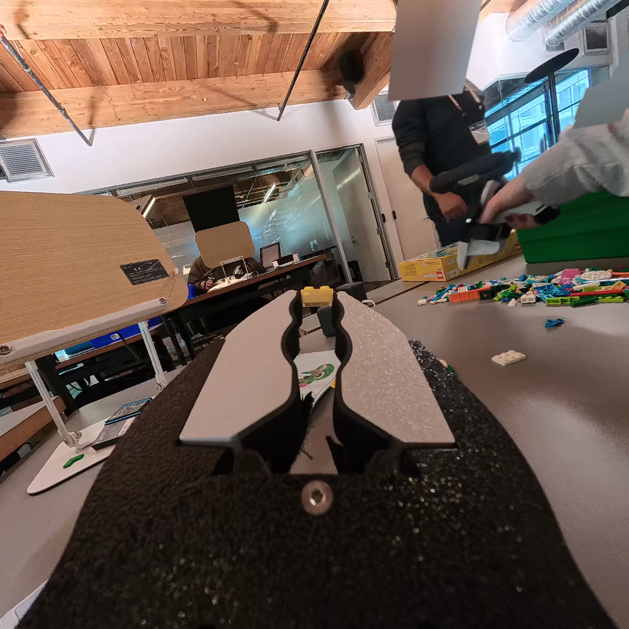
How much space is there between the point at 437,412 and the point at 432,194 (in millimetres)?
1400

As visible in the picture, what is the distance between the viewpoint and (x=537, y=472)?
15.6 centimetres

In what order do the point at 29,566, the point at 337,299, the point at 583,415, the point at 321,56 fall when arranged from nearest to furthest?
the point at 337,299
the point at 583,415
the point at 29,566
the point at 321,56

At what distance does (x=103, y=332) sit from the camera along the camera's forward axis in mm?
377

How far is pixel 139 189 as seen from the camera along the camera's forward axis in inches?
133.94

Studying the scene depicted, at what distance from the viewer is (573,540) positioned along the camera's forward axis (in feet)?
0.400

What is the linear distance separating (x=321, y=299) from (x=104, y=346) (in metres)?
1.834

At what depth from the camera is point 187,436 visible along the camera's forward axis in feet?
0.208

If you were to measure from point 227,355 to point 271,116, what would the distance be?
15.597 feet

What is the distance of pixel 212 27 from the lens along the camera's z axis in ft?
7.778

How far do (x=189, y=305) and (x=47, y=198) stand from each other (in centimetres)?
133.9

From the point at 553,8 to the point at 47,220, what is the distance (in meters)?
5.609

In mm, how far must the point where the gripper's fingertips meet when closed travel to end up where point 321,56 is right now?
5034

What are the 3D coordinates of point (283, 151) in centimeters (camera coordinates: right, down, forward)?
(-46.2, -243.3, 394.0)

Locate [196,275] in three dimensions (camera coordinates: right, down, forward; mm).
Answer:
(-1030, -344, 2300)

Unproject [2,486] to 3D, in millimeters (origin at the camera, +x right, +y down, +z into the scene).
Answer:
(-411, 226, 347)

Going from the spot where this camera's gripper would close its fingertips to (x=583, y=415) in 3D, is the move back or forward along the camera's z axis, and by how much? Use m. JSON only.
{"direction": "forward", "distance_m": 0.039}

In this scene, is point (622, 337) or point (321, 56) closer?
point (622, 337)

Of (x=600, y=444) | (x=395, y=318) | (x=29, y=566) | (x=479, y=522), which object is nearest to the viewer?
(x=479, y=522)

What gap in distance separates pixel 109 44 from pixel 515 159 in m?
4.000

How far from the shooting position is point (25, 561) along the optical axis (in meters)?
0.213

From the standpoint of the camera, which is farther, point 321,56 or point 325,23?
point 321,56

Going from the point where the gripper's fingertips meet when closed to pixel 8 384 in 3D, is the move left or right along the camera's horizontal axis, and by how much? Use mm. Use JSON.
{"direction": "left", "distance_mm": 1610}

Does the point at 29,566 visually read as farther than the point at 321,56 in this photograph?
No

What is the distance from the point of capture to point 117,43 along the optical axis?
8.555 feet

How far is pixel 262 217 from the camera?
398.3cm

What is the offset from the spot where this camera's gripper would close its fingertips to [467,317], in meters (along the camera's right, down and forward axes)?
(0.236, 0.014, 0.264)
